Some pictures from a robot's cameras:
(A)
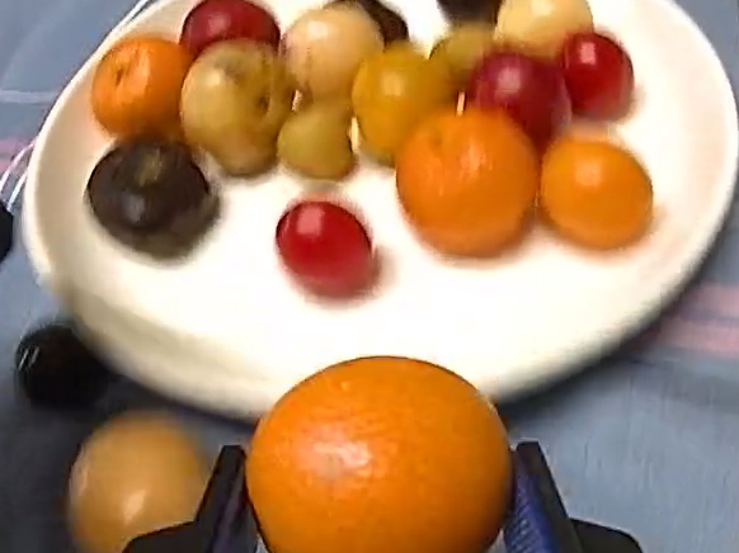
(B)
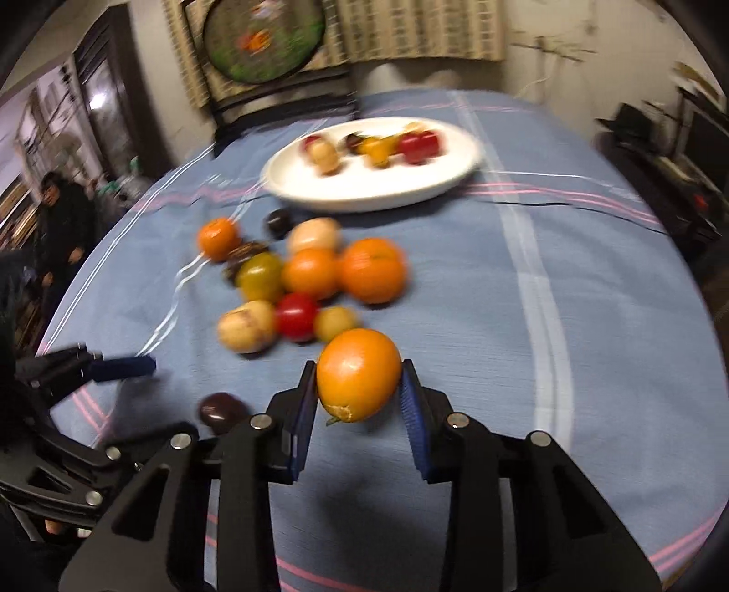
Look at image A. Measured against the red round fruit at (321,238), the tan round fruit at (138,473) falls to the left in the image.
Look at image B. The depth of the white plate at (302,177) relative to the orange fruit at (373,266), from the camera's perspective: farther.
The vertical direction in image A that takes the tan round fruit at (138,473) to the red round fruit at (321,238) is up.
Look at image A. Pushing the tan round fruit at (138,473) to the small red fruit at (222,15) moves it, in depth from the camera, farther
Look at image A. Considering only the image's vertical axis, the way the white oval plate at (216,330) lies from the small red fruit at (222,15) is down.
